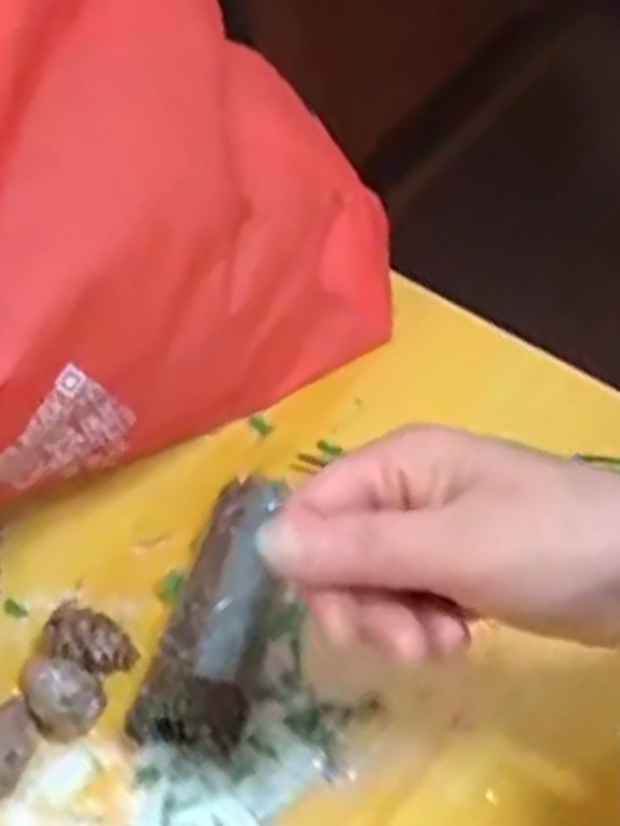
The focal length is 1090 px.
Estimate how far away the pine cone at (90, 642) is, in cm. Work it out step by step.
Edge pixels: (45, 623), (137, 660)
Real size ~ 3.7 cm
Apparent size = sqrt((137 - 45)**2 + (660 - 623)**2) = 99 px
Distance from the camera = focal length * real size / apparent size = 1090 * 3.7 / 99 = 40.7 cm
